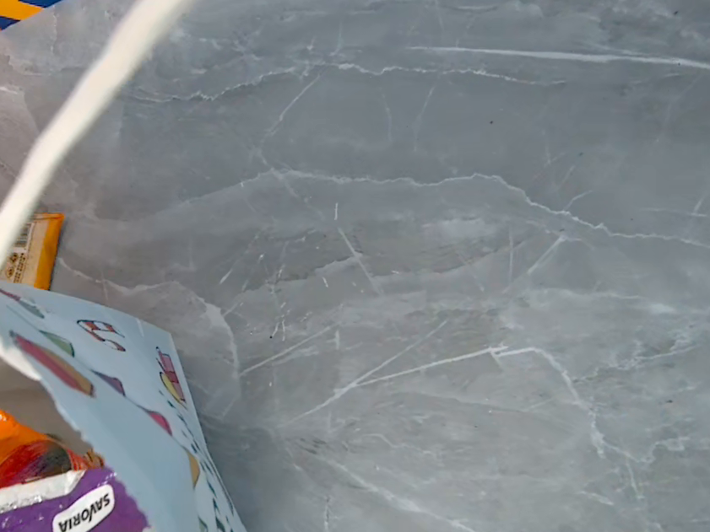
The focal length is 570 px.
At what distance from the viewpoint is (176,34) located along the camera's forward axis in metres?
0.461

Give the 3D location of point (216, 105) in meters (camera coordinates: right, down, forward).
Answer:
(-0.109, -0.117, 0.435)

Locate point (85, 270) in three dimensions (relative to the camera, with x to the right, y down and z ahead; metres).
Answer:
(-0.201, 0.002, 0.392)

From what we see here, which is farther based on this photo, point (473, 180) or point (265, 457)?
point (473, 180)

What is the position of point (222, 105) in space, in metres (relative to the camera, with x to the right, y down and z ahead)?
(-0.104, -0.117, 0.435)

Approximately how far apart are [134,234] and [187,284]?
60 mm

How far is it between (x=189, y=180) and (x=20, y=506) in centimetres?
31.7

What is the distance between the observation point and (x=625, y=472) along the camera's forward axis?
34.2 cm

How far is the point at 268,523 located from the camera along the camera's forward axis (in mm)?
332

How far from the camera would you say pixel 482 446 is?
1.138 feet

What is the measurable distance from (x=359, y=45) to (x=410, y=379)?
0.769 ft

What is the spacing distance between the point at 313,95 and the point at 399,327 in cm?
17.5

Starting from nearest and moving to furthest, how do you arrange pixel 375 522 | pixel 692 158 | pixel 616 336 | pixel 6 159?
pixel 375 522 → pixel 616 336 → pixel 692 158 → pixel 6 159

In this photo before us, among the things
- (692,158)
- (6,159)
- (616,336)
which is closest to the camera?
(616,336)

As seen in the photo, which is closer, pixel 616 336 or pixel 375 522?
pixel 375 522

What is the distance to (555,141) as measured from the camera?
1.341 ft

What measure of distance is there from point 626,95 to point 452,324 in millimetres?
174

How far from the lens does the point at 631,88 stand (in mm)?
419

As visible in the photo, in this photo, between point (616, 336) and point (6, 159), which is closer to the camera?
point (616, 336)

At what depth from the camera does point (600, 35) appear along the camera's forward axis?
1.423 feet

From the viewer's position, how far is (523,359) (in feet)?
1.191

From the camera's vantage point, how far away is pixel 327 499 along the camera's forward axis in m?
0.337

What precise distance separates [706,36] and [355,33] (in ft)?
0.690
